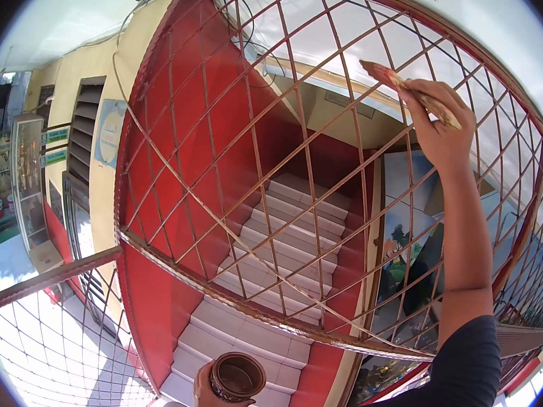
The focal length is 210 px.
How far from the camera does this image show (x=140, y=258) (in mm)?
954

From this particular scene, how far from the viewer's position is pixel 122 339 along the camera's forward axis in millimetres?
1042

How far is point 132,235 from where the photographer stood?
23.98 inches

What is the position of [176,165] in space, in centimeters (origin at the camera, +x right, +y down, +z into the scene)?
(-25.2, -10.2, 50.9)

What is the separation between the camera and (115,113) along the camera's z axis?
0.554m

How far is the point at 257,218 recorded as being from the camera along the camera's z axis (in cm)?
309.3

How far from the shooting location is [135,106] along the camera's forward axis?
1.628 feet

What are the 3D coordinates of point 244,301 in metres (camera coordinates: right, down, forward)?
(-0.080, 0.282, 0.551)

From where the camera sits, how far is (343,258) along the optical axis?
2797mm

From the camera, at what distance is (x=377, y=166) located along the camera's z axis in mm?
2515

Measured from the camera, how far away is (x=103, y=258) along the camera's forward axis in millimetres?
506

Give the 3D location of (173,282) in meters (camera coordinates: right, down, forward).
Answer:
(-0.659, 0.523, 1.221)
